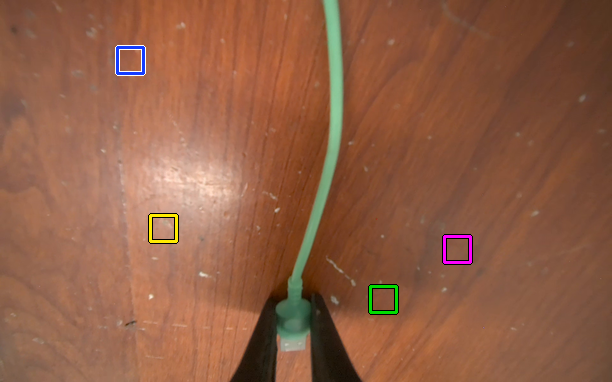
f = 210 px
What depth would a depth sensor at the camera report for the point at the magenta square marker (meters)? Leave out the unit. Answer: 0.084
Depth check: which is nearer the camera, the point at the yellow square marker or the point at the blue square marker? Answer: point at the blue square marker
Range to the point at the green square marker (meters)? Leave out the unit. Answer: 0.094
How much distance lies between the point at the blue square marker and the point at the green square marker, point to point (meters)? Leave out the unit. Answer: 0.121
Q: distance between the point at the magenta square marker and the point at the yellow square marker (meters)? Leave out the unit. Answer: 0.113
